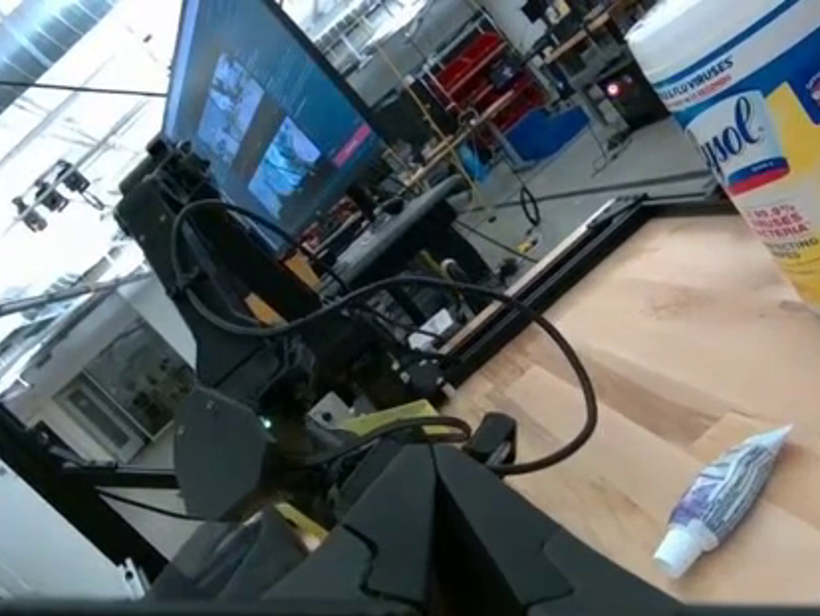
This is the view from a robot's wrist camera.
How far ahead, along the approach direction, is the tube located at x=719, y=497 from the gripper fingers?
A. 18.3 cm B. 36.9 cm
A. 18.3 cm

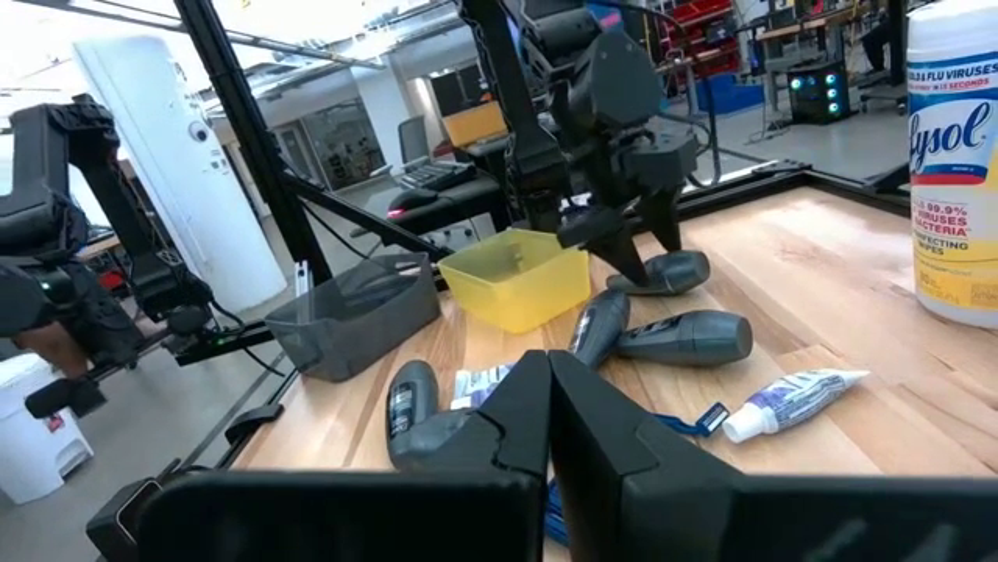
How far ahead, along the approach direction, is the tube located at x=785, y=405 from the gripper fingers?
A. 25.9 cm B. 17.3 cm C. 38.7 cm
B. 17.3 cm

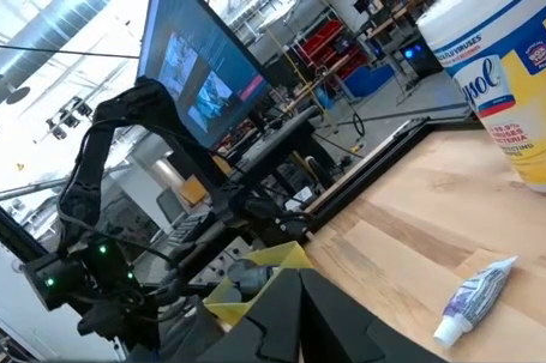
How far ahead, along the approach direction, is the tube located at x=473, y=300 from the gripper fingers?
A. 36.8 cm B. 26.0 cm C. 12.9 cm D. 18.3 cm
D. 18.3 cm

